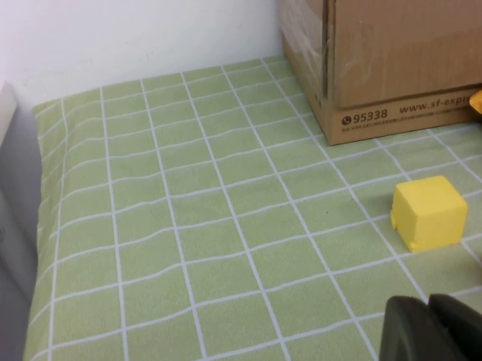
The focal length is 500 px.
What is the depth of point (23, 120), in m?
0.664
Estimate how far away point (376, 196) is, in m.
0.419
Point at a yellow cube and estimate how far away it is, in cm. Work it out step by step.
Position in the image: (430, 211)
Opposite edges: (390, 220), (467, 206)
Span in the image = sqrt((467 - 390)**2 + (220 - 206)**2) = 78 px
True span ~ 5.7 cm
Depth = focal length * true span / span in the image = 500 * 5.7 / 78 = 36.5 cm
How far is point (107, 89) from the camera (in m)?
0.631
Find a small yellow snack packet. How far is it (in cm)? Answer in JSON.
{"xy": [481, 101], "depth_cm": 43.8}
